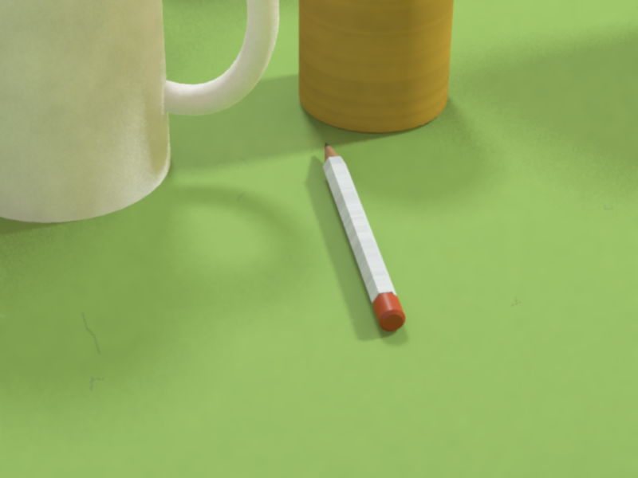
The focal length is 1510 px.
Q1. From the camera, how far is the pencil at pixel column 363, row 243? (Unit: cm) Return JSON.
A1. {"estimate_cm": 45.3}

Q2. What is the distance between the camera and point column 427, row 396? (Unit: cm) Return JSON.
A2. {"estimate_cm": 40.5}

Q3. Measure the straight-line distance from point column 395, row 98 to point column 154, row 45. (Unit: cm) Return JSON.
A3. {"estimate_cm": 9.0}

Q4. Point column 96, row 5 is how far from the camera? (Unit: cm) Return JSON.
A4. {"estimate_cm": 43.9}

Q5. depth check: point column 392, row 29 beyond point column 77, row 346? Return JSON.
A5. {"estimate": true}

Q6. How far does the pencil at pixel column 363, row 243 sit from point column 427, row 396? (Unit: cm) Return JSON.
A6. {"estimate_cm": 6.5}

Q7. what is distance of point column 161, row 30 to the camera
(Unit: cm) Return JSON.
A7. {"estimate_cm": 47.4}

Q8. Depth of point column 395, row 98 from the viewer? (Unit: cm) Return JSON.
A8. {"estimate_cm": 51.3}

